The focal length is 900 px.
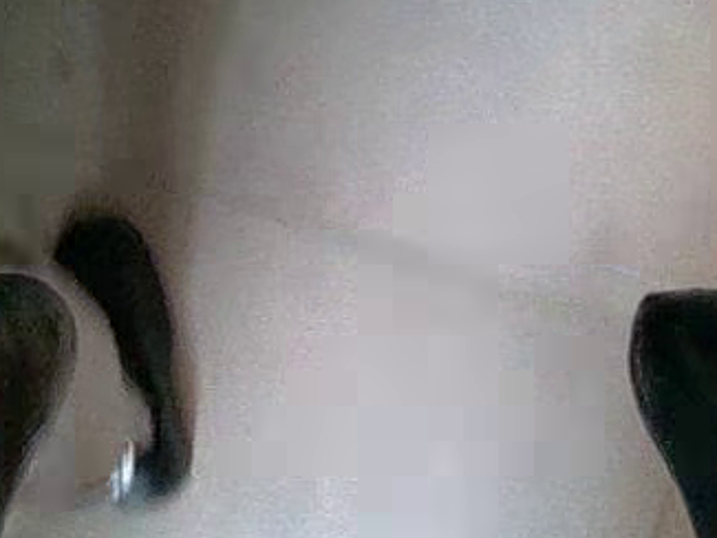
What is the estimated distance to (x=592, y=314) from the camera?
2.060ft

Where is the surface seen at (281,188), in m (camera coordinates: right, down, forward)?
(-0.053, -0.055, 0.599)

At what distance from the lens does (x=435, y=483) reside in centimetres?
62.4

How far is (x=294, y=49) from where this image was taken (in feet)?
1.939

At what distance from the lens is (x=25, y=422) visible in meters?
0.093

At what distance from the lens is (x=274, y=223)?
600 millimetres

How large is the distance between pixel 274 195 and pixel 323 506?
0.706 feet

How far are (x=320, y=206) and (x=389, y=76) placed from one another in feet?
0.325

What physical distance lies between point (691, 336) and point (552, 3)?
560 mm

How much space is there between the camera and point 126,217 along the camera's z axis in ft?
1.936

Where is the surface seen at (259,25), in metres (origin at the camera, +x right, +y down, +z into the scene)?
(-0.067, -0.164, 0.587)

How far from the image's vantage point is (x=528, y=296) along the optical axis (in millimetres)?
623

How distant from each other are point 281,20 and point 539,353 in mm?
286

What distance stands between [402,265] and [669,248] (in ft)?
0.603

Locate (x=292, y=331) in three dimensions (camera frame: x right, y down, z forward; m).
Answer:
(-0.046, 0.042, 0.608)

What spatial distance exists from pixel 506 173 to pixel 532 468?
0.203 metres

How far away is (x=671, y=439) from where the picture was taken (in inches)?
3.84

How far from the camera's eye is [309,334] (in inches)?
23.96
